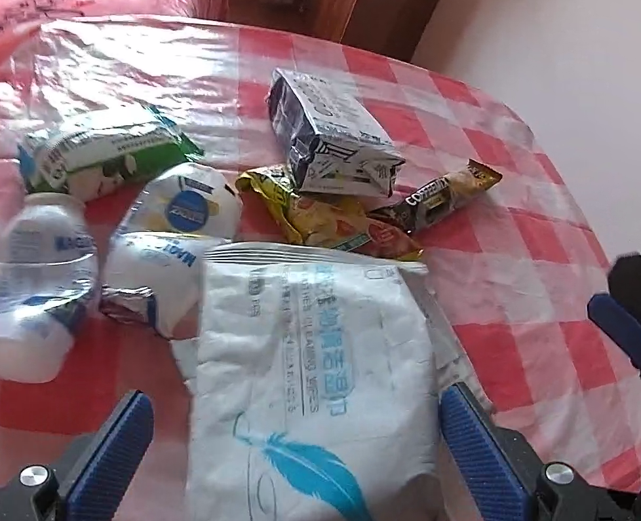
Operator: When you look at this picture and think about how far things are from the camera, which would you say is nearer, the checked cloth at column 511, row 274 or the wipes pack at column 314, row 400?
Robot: the wipes pack
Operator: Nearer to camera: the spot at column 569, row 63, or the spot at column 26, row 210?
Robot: the spot at column 26, row 210
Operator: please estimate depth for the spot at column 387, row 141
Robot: 22 cm
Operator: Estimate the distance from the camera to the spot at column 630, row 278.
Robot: 11 cm
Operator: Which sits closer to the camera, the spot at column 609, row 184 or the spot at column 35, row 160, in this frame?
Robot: the spot at column 35, row 160
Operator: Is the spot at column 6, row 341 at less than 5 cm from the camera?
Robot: no
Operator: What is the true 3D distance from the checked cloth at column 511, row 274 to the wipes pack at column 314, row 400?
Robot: 21 cm
